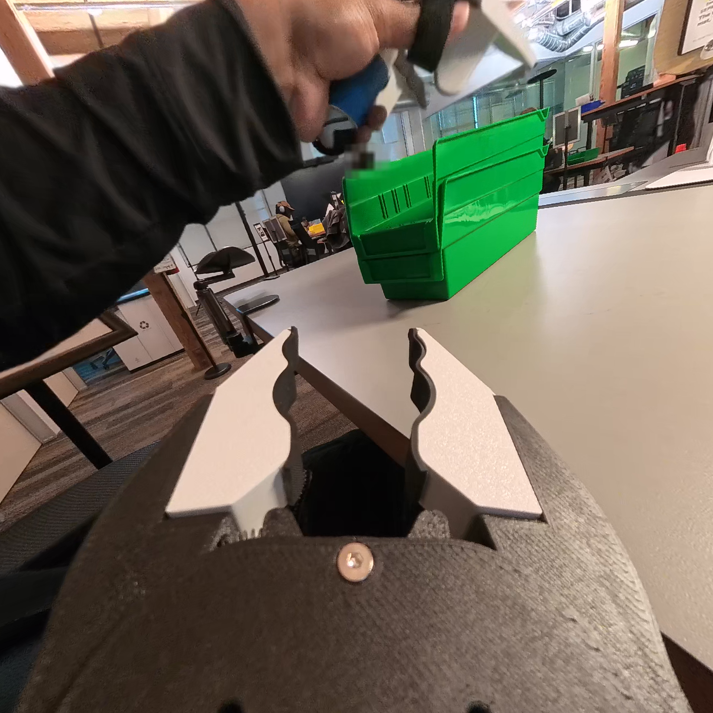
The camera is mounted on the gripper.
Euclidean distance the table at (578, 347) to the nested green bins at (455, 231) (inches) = 5.9
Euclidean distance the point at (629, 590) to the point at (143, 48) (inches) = 11.4
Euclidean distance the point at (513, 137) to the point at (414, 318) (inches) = 9.1
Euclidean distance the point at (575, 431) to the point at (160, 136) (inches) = 10.6
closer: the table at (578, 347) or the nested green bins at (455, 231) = table
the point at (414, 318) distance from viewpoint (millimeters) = 273
